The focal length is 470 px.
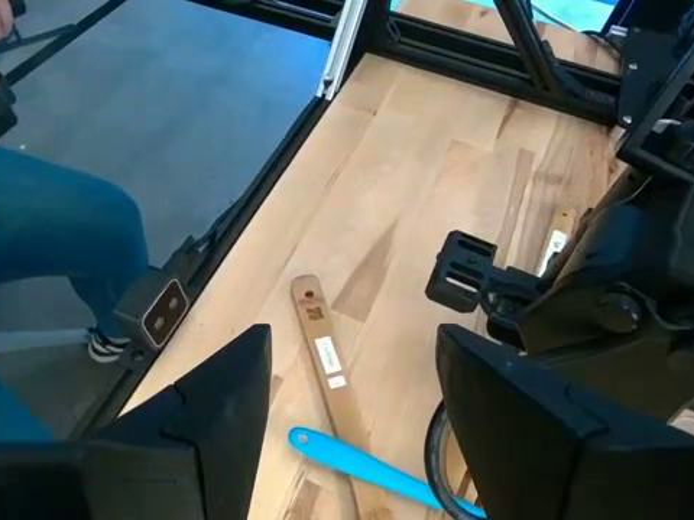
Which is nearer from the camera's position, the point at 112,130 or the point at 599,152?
the point at 599,152

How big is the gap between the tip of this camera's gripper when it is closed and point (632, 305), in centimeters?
13.1

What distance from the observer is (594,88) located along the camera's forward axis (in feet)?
1.893

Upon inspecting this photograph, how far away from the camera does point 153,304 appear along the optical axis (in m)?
0.319

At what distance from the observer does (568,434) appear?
0.204 ft

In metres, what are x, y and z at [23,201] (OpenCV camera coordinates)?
(-0.402, -0.073, 0.554)

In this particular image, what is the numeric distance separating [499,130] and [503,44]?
13.6cm

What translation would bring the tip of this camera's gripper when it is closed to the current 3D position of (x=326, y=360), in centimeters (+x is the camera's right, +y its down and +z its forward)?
(-2.0, 5.7, 24.5)

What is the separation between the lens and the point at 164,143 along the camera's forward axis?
1638mm

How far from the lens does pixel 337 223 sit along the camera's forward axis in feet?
1.454

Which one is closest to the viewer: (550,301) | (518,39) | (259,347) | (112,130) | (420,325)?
(259,347)

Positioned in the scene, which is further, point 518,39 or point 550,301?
point 518,39

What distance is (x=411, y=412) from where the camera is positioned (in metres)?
0.349

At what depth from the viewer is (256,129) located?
5.628 ft

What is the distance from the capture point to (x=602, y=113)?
0.547 meters

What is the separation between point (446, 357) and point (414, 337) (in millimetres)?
288

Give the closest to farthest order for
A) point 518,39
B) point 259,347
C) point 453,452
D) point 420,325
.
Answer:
point 259,347 → point 453,452 → point 420,325 → point 518,39

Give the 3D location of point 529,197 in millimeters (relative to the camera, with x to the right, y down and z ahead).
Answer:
(183, -63, 484)

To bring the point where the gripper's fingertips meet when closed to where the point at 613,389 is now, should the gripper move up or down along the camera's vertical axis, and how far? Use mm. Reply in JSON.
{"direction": "down", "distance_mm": 36}

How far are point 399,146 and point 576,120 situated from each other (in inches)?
8.56

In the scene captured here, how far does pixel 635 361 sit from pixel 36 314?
4.535 feet

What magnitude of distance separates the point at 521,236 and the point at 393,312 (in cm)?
15.4

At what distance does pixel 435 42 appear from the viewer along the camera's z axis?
0.601 meters

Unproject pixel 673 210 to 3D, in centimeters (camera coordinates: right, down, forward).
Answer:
(13.4, -2.0, 20.0)

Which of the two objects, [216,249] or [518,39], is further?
[518,39]

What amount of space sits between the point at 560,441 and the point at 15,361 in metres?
1.361

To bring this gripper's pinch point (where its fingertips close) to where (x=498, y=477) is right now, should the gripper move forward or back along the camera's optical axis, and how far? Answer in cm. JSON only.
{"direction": "back", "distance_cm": 2.9}
